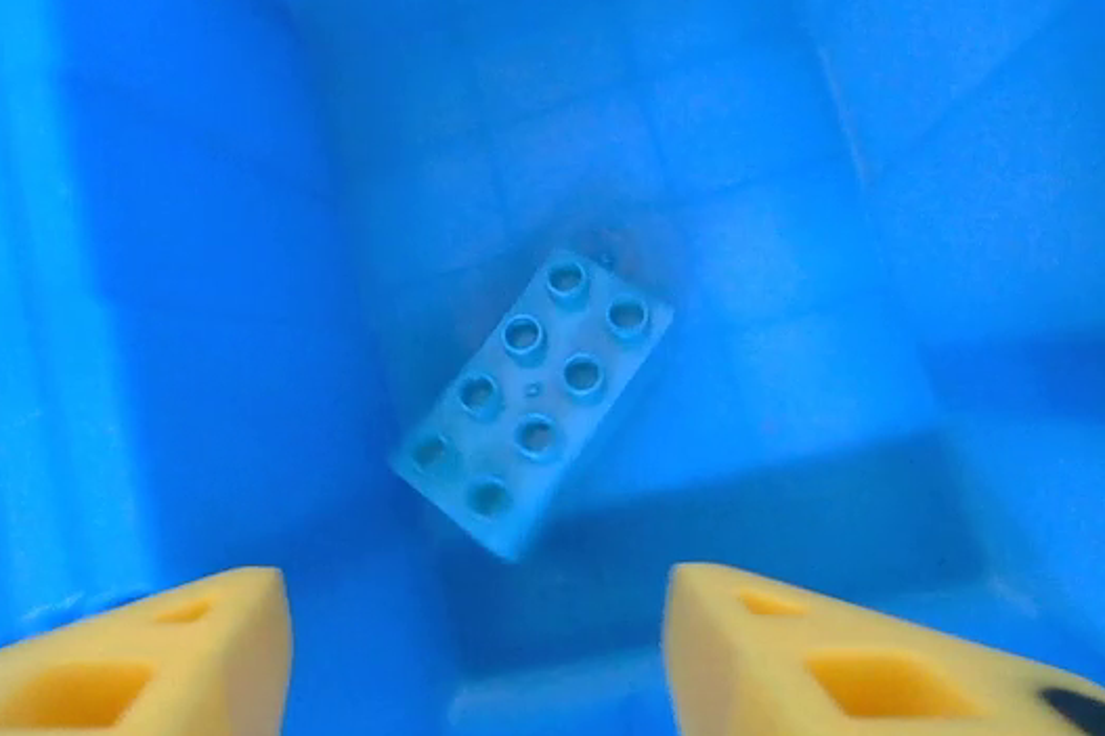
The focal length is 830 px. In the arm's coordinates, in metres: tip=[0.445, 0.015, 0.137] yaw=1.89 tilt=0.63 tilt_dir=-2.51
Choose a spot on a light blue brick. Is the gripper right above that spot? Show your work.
Light blue brick: at (535, 401)
Spot straight below the gripper: (574, 503)
Offset right in the image ≈ -0.006 m
Offset up in the image ≈ 0.025 m
Image right, in the arm's axes = (cos(yaw), sin(yaw)) = (cos(1.89), sin(1.89)) = (-0.314, 0.949)
Image up, in the arm's axes = (-sin(yaw), cos(yaw)) = (-0.949, -0.314)
Move = offset right · image right + offset up · image up = -0.006 · (-0.314, 0.949) + 0.025 · (-0.949, -0.314) = (-0.022, -0.014) m
Target = tip + move = (0.445, 0.015) + (-0.022, -0.014) = (0.423, 0.001) m
Length of the move = √((-0.022)² + (-0.014)²) = 0.026 m
Lined up (within 0.02 m)? 0.026 ≥ 0.02, so no
